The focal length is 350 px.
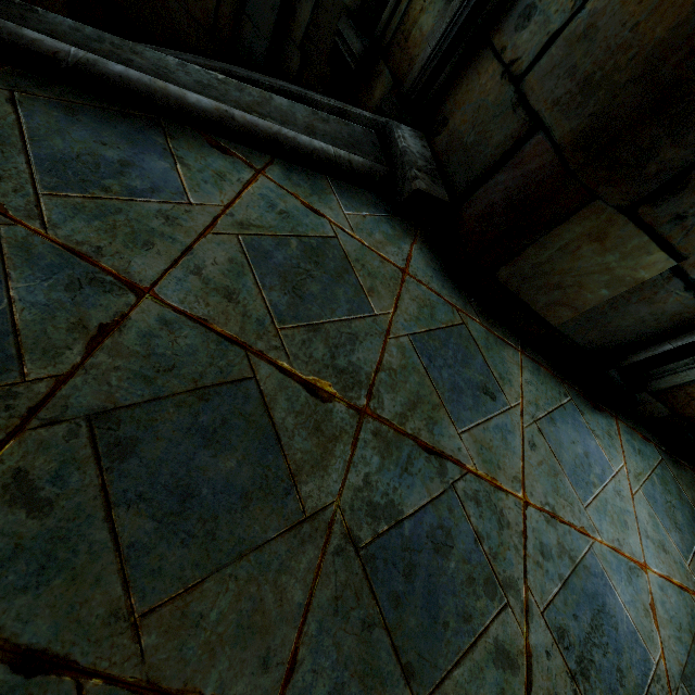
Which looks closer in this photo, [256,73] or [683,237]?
[683,237]

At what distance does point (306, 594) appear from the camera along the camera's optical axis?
3.52 feet

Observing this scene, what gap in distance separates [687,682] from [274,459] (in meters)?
2.33

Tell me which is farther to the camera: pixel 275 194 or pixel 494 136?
pixel 494 136

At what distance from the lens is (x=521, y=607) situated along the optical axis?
142 centimetres

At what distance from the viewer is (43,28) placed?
146 cm

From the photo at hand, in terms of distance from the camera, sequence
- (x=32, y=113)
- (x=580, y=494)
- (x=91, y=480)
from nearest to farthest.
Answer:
(x=91, y=480), (x=32, y=113), (x=580, y=494)

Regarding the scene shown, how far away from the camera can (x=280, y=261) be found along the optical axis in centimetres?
160

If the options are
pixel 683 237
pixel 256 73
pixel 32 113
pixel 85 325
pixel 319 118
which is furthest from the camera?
pixel 256 73

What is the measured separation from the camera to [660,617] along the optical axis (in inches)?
70.7

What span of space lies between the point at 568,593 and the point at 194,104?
2.86 meters

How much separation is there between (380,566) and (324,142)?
2199 mm

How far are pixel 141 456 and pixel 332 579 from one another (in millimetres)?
712

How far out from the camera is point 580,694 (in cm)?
138

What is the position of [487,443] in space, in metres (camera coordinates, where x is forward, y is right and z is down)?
(1.73, 0.70, 0.48)

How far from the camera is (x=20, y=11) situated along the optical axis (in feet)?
4.71

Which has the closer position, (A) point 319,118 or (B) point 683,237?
(B) point 683,237

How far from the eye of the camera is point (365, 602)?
114 cm

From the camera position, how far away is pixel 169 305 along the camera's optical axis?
4.13 ft

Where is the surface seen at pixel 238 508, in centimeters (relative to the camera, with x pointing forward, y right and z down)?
(108, -34, 50)

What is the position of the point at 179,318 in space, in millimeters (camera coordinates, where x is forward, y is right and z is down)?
(1255, -606, -104)

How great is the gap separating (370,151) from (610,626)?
2880mm

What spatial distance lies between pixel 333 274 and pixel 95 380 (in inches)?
42.4
